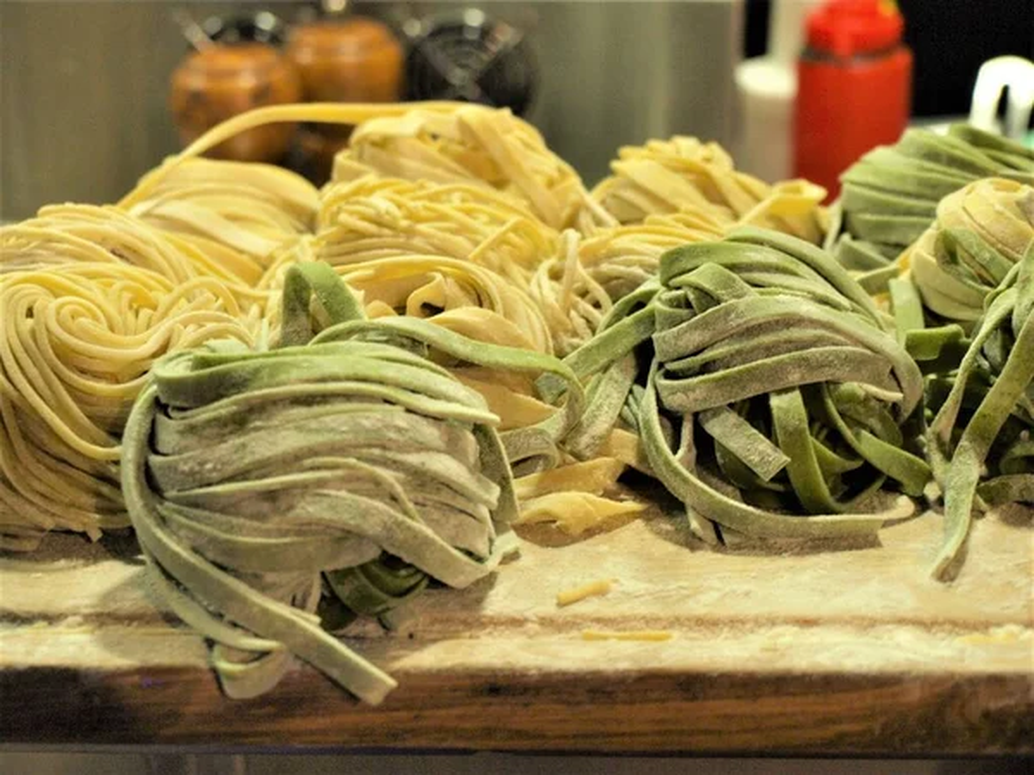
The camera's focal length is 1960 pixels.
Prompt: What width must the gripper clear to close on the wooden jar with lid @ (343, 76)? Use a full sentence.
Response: The physical width of the wooden jar with lid @ (343, 76) comes out to 7.3 cm.

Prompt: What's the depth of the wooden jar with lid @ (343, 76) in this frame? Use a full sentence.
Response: From where the picture was taken, the wooden jar with lid @ (343, 76) is about 118.0 cm away.

